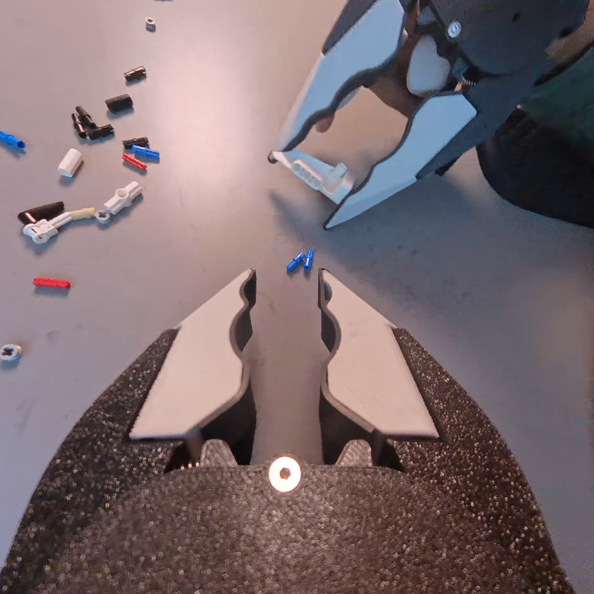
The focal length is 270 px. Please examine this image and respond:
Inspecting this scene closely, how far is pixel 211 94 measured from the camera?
22.1cm

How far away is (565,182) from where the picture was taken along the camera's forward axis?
28.1 cm

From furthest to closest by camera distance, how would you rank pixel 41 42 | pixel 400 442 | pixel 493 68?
pixel 41 42 → pixel 493 68 → pixel 400 442

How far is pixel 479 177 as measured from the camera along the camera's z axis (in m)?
0.280

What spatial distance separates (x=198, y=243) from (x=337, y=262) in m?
0.098

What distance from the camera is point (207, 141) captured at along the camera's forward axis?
20.5 cm

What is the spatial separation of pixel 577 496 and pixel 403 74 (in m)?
0.309

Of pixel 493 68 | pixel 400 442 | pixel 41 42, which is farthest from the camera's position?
pixel 41 42

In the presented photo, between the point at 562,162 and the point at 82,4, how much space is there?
46.1cm

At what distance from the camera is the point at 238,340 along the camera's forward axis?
89 mm

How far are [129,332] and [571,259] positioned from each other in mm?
390

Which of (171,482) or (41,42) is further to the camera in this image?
(41,42)

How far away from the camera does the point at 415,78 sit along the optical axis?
6.77 inches

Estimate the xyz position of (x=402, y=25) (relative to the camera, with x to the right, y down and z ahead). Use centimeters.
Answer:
(5.4, -14.1, 14.5)

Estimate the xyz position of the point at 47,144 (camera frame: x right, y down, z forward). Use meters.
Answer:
(-0.158, -0.096, 0.170)

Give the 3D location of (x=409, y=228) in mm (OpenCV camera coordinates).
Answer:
(94, -58, 231)

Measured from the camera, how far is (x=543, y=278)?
0.254 meters

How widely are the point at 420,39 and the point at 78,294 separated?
24.3 centimetres

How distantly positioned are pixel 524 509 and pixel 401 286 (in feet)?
0.554

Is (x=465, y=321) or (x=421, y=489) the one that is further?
(x=465, y=321)

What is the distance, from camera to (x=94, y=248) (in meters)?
0.157

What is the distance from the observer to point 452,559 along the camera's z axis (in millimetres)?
42

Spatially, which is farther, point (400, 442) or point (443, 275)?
point (443, 275)
